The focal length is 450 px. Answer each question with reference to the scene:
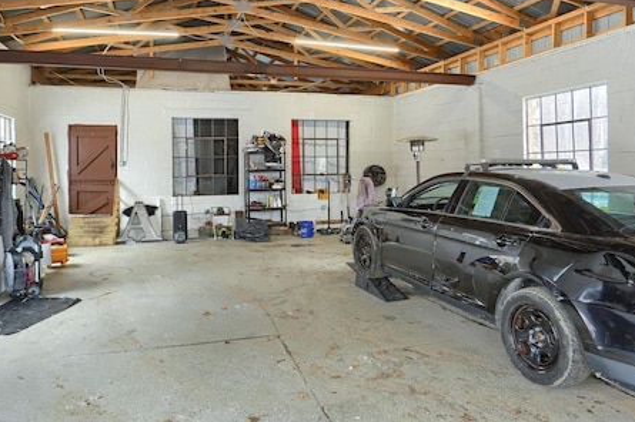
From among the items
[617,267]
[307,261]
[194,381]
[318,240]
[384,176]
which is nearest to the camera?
[617,267]

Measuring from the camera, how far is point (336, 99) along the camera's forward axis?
10.3 metres

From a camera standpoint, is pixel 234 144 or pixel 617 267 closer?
pixel 617 267

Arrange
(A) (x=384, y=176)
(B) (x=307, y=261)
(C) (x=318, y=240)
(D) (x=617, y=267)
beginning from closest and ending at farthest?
(D) (x=617, y=267)
(B) (x=307, y=261)
(C) (x=318, y=240)
(A) (x=384, y=176)

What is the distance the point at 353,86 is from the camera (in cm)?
1234

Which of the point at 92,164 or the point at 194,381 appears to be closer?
the point at 194,381

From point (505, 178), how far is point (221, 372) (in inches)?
93.2

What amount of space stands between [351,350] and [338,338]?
0.79 feet

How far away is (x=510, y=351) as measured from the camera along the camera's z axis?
298 centimetres

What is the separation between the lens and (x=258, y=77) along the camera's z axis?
452 inches

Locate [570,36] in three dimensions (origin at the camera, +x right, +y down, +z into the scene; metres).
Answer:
(3.68, -2.56, 6.48)

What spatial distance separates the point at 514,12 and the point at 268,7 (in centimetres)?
429

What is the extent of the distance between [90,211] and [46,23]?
3.58 metres

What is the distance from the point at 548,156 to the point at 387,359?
5.14 m

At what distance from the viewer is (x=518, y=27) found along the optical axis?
6951 millimetres

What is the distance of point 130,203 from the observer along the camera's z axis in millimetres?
9208

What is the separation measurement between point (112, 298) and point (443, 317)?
332 cm

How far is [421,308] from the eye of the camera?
4.30 metres

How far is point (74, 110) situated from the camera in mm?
8865

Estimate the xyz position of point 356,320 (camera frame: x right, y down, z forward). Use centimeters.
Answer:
(33, 94, 401)

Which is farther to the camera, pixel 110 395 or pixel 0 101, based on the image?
pixel 0 101

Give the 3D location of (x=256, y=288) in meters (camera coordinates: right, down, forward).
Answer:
(-0.68, 0.85, 5.12)

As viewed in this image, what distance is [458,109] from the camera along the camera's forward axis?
8.56 m
